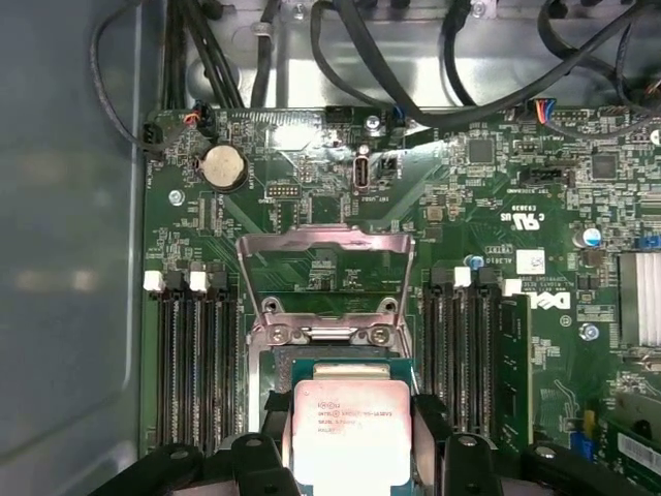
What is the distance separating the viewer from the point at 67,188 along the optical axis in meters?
0.149

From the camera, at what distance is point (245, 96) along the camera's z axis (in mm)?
217

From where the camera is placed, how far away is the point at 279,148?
199mm

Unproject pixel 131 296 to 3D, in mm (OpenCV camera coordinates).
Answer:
(-93, 20, 191)

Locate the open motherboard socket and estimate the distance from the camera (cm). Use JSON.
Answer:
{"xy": [333, 360], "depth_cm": 15.3}

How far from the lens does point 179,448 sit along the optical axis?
10.4 centimetres

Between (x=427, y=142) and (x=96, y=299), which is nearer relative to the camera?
(x=96, y=299)

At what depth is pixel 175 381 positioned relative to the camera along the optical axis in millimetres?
193

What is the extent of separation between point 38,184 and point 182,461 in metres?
0.102

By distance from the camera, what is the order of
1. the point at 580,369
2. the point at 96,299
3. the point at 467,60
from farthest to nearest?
the point at 467,60, the point at 580,369, the point at 96,299

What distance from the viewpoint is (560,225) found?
0.193 m

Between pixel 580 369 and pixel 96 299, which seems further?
pixel 580 369

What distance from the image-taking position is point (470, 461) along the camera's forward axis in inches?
3.75

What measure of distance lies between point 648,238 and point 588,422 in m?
0.089

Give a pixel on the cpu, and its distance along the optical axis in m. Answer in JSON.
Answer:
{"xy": [351, 428], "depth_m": 0.145}

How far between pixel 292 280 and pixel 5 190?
0.114 m

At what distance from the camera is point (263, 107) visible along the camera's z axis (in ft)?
0.659

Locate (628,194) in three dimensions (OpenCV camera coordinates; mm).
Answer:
(142, -28, 193)

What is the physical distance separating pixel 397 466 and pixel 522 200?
0.432 feet
